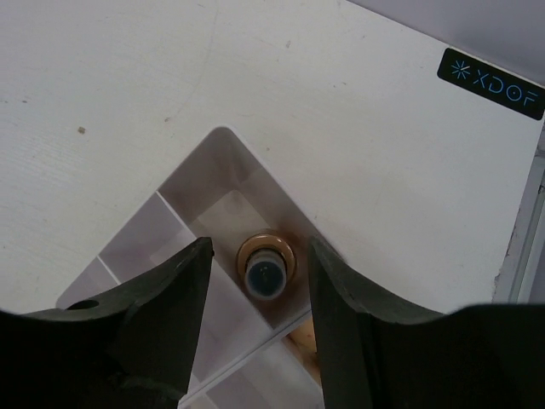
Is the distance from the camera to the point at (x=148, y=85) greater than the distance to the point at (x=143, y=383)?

yep

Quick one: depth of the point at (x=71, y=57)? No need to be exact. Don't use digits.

two hundred ninety-five millimetres

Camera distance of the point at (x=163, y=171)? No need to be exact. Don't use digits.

two hundred eighty-seven millimetres

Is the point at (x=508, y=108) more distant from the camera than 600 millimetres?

nope

